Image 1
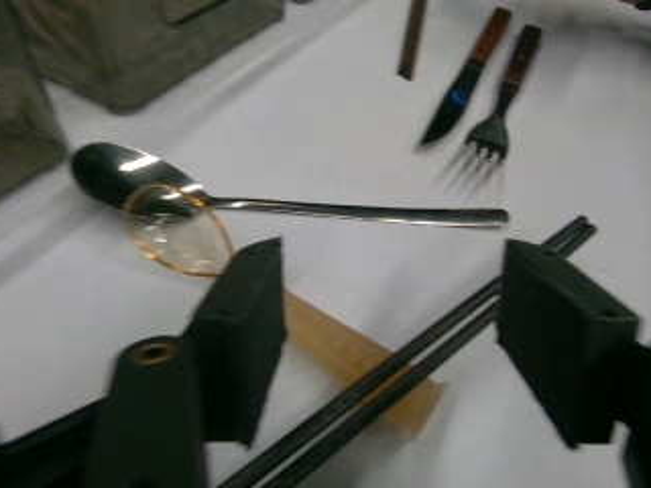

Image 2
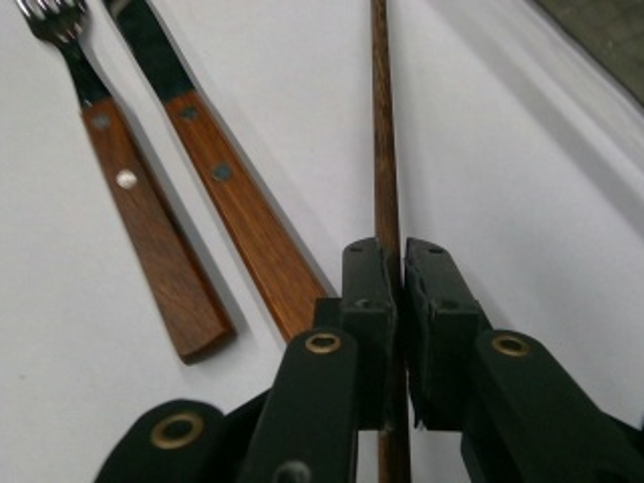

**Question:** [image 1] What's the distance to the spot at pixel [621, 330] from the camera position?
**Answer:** 6.4 centimetres or so.

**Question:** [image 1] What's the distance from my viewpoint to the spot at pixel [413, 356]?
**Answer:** The camera is 14.2 centimetres from the spot at pixel [413, 356].

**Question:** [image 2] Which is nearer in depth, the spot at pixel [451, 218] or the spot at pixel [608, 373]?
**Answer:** The spot at pixel [608, 373].

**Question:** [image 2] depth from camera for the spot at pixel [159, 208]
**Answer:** 13.4 centimetres, roughly.

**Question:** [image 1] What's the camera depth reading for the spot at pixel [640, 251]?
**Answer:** About 20.4 centimetres from the camera.

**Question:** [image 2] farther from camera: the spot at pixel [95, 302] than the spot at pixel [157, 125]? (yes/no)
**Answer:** No

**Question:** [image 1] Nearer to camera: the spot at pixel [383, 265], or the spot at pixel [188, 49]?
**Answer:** The spot at pixel [383, 265], by the look of it.

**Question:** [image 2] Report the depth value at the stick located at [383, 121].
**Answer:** About 13.5 centimetres.

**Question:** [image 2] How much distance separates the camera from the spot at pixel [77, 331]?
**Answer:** That's 13.1 centimetres.

